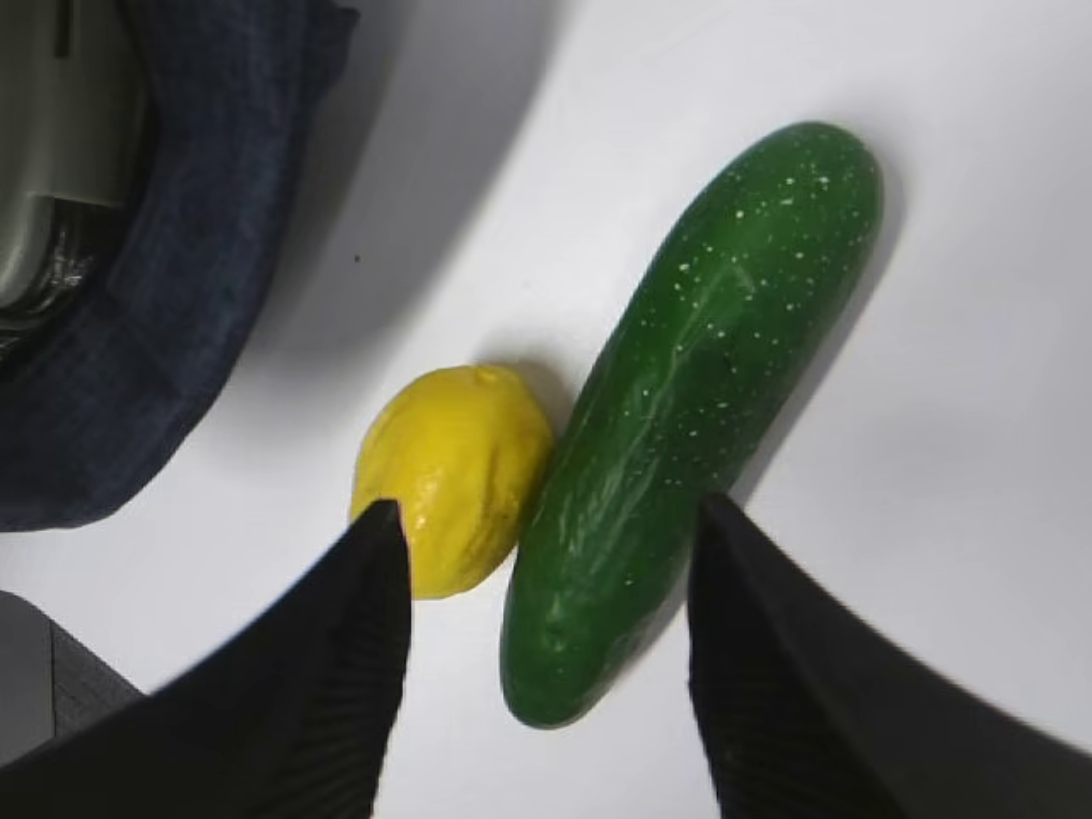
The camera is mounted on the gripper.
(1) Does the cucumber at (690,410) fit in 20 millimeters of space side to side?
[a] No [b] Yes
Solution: [a] No
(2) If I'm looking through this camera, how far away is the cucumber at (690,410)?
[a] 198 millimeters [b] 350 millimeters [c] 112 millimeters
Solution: [a] 198 millimeters
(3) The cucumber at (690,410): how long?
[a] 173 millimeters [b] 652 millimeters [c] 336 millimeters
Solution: [a] 173 millimeters
